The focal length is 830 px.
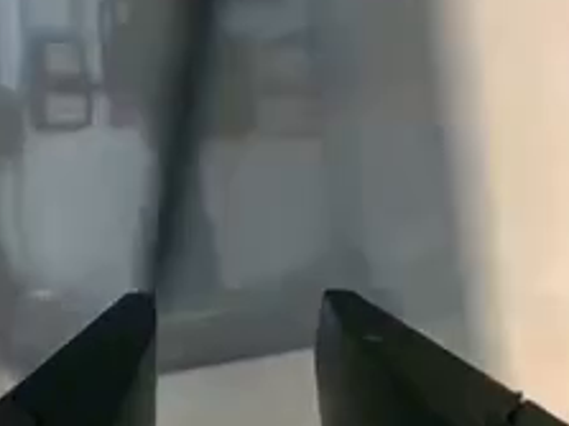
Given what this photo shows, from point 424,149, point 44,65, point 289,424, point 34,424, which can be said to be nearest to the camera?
point 34,424

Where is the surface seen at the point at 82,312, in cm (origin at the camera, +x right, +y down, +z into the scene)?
(-6.4, 3.1, 25.6)

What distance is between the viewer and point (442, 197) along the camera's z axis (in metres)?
0.261

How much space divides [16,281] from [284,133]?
9.5 centimetres

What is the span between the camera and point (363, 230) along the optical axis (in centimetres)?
26.1

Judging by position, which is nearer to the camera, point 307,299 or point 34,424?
point 34,424

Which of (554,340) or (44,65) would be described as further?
(554,340)

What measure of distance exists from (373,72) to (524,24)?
4.5cm

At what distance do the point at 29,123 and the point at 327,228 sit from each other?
0.096m

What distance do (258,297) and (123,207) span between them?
5.1cm

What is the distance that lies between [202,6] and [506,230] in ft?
0.381

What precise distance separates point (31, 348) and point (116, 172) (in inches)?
2.52

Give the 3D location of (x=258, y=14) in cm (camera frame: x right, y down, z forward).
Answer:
(-0.8, -5.8, 23.8)

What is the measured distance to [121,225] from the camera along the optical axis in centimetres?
25.0

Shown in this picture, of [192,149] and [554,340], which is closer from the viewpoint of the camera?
[192,149]

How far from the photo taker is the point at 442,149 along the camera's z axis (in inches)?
10.12

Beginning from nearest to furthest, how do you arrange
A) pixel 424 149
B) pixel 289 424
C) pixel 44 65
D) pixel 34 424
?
1. pixel 34 424
2. pixel 44 65
3. pixel 424 149
4. pixel 289 424

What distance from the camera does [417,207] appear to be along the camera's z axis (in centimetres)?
26.1

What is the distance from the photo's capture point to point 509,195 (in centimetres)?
26.4

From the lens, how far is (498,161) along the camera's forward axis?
261mm

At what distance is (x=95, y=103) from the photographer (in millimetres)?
239

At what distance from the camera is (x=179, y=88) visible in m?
0.241

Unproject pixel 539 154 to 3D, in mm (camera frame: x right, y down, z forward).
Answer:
(76, -18, 262)
